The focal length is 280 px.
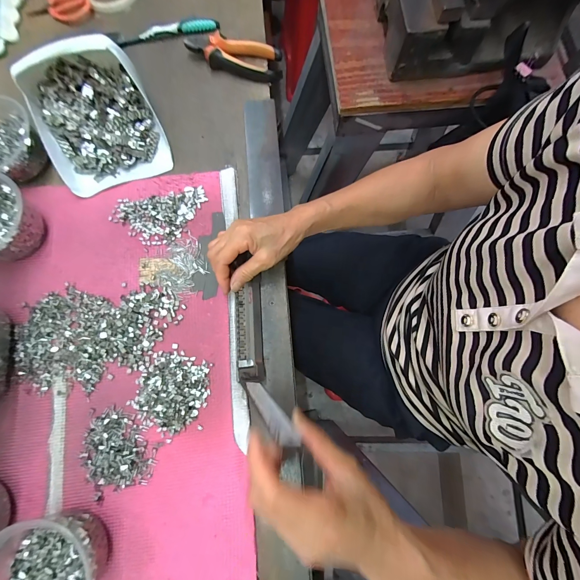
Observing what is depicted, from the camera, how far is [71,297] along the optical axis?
0.366 m

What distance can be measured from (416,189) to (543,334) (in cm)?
21.6

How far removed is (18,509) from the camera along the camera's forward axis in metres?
0.317

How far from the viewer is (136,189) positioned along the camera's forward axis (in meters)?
0.398

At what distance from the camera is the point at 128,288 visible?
36.9cm

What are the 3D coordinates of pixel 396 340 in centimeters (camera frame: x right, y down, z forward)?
(16.7, 7.9, 43.2)

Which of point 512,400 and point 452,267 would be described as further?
point 452,267

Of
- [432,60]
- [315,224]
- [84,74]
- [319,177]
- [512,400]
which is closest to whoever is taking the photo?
[512,400]

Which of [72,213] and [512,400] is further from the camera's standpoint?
[72,213]

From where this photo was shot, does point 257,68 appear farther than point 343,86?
No

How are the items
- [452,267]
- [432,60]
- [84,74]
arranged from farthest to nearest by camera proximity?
[432,60] > [84,74] > [452,267]

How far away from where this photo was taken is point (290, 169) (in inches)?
43.71

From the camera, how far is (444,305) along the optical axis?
0.312m

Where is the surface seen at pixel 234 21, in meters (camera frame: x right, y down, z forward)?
(-0.100, -0.481, 0.495)

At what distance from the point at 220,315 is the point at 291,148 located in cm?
81.9

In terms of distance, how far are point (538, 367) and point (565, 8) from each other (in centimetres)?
59.5

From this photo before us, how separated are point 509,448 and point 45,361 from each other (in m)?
0.500

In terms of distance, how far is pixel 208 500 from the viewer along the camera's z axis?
32.0 cm

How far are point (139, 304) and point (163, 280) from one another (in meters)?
0.043

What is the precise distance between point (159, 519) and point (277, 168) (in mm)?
474

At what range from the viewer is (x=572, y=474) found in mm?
182

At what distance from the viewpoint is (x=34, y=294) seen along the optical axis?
1.204 feet

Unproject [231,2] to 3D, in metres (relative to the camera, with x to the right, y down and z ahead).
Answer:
(-0.104, -0.512, 0.491)
